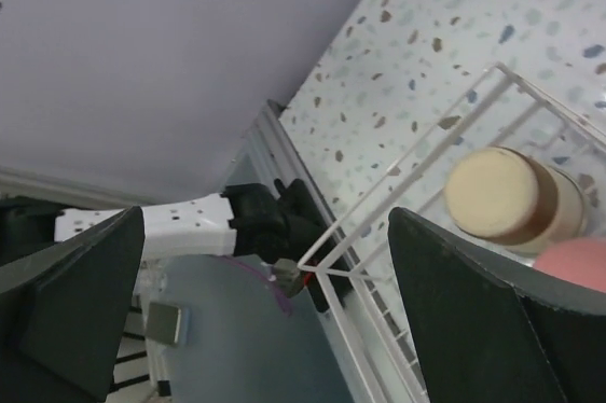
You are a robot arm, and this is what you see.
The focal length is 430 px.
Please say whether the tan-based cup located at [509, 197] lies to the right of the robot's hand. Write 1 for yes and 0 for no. 1
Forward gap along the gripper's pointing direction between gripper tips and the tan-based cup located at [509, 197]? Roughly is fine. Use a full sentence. The approach-axis offset between the TCP and the tan-based cup located at [509, 197] is 0.08 metres.
